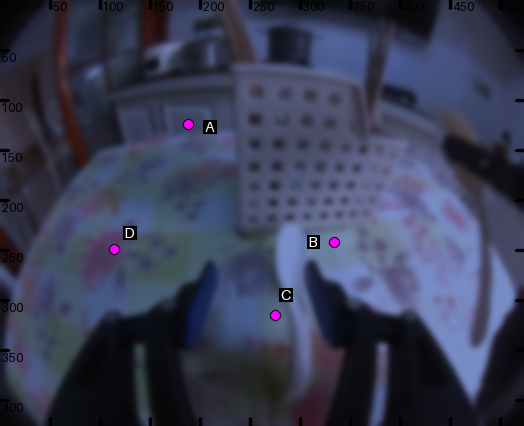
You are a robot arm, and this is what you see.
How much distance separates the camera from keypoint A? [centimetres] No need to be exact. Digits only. 76
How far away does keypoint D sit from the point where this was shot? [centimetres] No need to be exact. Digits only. 17
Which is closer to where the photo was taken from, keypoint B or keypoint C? keypoint C
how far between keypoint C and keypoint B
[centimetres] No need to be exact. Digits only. 10
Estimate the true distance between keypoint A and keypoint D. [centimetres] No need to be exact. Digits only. 74
